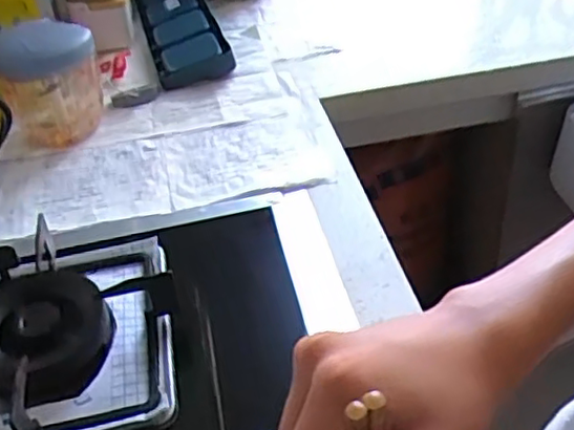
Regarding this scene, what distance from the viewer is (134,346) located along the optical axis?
0.583 meters

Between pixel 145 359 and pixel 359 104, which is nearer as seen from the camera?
pixel 145 359

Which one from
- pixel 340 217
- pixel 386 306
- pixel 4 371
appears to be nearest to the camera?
pixel 4 371

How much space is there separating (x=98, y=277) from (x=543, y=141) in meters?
0.747

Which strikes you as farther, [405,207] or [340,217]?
[405,207]

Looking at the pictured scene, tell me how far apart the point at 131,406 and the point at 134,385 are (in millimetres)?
18

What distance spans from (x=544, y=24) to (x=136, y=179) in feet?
3.212

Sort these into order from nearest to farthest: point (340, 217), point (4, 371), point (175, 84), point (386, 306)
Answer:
point (4, 371) → point (386, 306) → point (340, 217) → point (175, 84)

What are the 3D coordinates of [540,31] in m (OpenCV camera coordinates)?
(0.526, -0.379, 1.371)

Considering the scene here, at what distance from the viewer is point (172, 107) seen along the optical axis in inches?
35.71

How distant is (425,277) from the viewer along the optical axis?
1.460 meters

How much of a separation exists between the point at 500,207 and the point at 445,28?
403 millimetres

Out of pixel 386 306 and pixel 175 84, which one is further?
pixel 175 84

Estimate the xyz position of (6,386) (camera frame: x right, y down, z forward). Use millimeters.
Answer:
(-217, 133, 544)

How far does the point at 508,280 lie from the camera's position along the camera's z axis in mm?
334

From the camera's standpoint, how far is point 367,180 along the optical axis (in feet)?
4.098

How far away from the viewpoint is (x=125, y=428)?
52.3cm

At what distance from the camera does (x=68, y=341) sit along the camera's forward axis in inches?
21.60

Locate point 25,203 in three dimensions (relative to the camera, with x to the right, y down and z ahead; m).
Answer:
(-0.287, -0.013, 0.757)

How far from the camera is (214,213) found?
72.9cm

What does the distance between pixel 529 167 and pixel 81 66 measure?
2.323ft

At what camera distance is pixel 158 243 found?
2.244ft

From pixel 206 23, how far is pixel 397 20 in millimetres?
481
